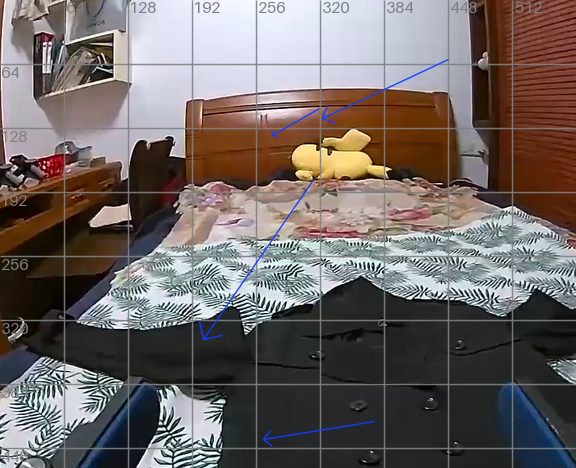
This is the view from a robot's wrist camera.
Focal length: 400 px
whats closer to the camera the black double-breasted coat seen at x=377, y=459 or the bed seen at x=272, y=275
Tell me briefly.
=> the black double-breasted coat
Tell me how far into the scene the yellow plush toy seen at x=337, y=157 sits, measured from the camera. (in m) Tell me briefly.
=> 1.85 meters.
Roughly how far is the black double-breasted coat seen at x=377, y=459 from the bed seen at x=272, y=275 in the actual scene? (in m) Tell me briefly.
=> I'd say 0.56 meters.
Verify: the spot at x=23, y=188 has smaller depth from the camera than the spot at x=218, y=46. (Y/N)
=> Y
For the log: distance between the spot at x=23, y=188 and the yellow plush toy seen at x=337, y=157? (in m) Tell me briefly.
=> Estimated: 1.37 meters.
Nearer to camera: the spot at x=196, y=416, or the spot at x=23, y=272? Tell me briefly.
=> The spot at x=196, y=416 is nearer the lens.
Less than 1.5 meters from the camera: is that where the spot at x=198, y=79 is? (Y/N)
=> N
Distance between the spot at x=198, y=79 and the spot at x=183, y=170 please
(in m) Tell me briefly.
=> I'd say 0.51 meters.
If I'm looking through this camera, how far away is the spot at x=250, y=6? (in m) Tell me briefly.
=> That's 1.94 meters.
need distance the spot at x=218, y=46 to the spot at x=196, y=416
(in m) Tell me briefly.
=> Approximately 1.99 meters.
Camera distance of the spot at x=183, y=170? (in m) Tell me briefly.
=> 2.00 meters from the camera.
